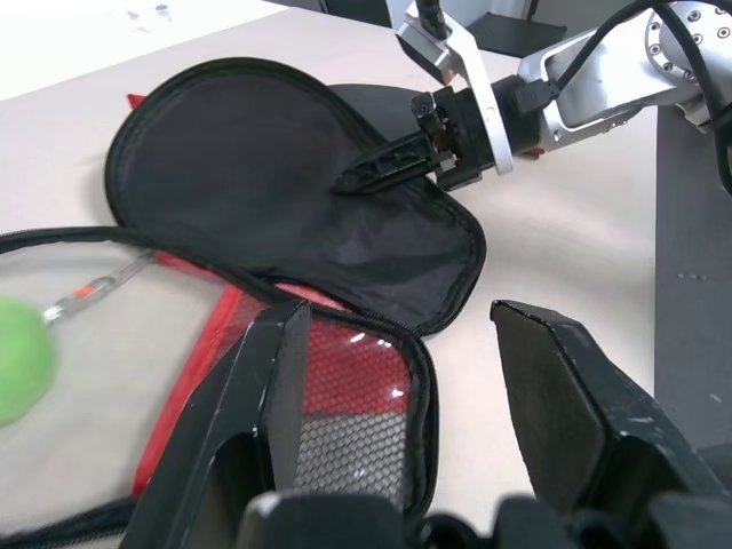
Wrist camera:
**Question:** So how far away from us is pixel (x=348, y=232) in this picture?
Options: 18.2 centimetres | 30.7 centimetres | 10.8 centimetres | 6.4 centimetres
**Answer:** 30.7 centimetres

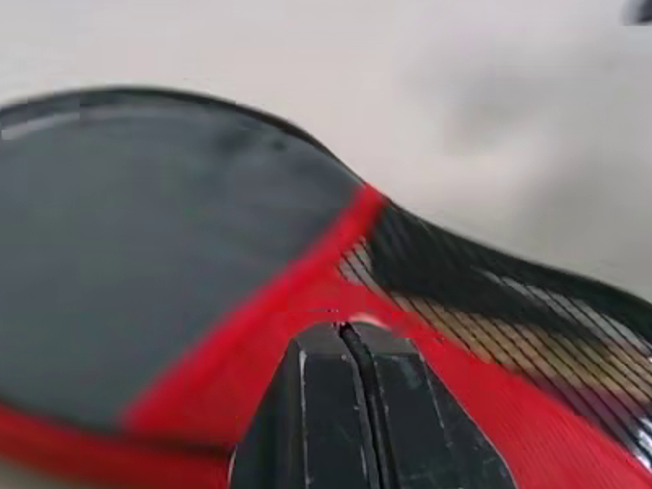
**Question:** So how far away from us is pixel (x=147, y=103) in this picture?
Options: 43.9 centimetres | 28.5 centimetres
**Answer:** 28.5 centimetres

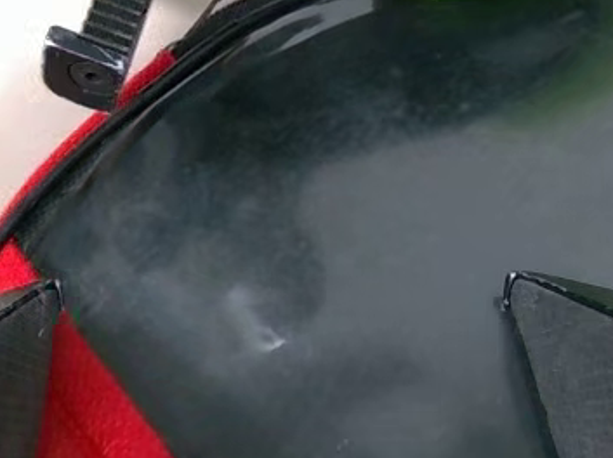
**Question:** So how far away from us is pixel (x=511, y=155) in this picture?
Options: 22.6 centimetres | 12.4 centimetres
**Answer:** 12.4 centimetres

